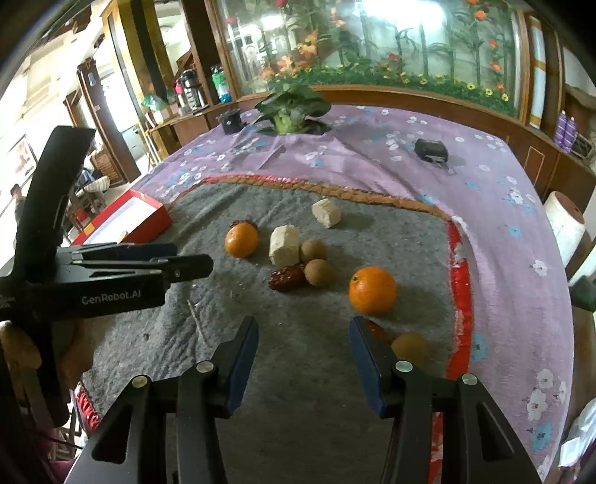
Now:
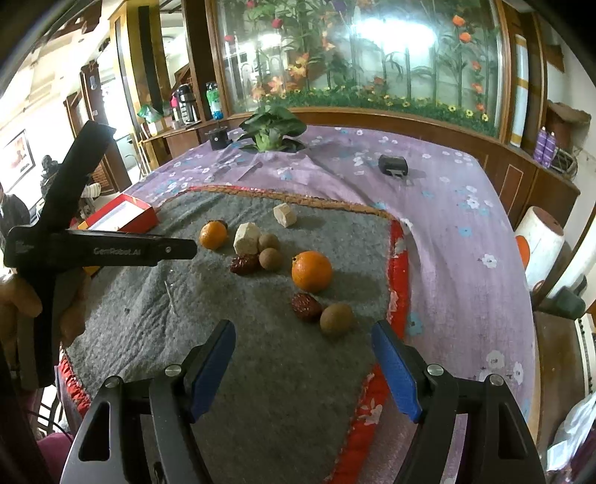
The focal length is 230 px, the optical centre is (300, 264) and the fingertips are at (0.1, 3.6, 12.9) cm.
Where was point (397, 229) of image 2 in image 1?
[454, 231]
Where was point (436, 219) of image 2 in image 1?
[486, 217]
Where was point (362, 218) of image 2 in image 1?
[416, 217]
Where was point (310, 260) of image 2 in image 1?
[374, 279]
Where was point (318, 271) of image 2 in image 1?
[383, 293]
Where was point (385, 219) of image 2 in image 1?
[441, 218]
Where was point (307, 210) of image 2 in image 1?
[350, 206]
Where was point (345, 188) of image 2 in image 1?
[389, 178]
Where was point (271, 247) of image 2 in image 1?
[319, 257]
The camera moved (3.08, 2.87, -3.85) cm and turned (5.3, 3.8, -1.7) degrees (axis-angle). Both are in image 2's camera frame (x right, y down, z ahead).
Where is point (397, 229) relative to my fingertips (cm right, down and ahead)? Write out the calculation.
Same point in image 1: (454, 231)
Lens distortion: too large to triangulate
Depth by eye ≈ 23.4 cm
Right of the camera ≈ 10.6 cm
Down from the camera ≈ -3.9 cm
Offset = (right, down, depth) - fingertips = (10.6, -3.9, 23.4) - (0.1, 3.6, 12.9) = (10.5, -7.5, 10.5) cm
Would the fingertips close on that exact spot? no
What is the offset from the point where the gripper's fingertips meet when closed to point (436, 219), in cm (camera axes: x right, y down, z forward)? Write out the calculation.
Same point in image 1: (486, 217)
Lens distortion: too large to triangulate
Depth by eye ≈ 26.2 cm
Right of the camera ≈ 17.9 cm
Down from the camera ≈ -6.0 cm
Offset = (right, down, depth) - fingertips = (17.9, -6.0, 26.2) - (0.1, 3.6, 12.9) = (17.8, -9.6, 13.3) cm
Would the fingertips close on that exact spot? no
